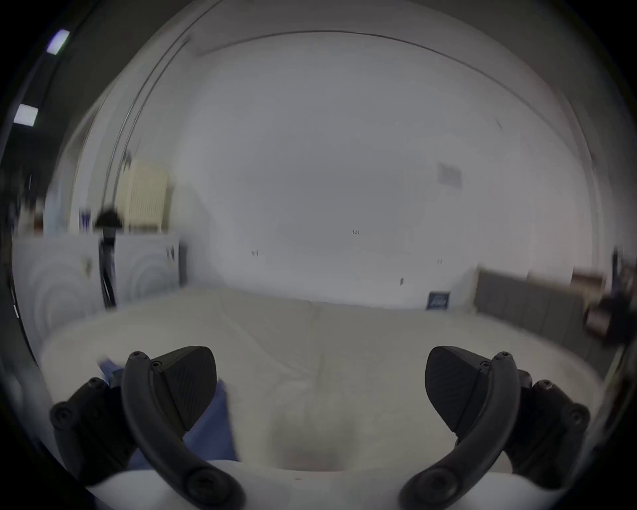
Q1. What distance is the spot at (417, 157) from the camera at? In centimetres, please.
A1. ~110 centimetres

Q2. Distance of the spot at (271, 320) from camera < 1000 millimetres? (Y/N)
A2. Y

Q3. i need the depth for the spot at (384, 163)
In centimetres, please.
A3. ~112 centimetres

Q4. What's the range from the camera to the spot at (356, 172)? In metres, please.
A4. ~1.14 metres

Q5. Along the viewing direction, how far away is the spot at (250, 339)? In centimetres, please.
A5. ~61 centimetres

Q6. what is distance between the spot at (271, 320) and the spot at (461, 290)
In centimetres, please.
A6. ~129 centimetres

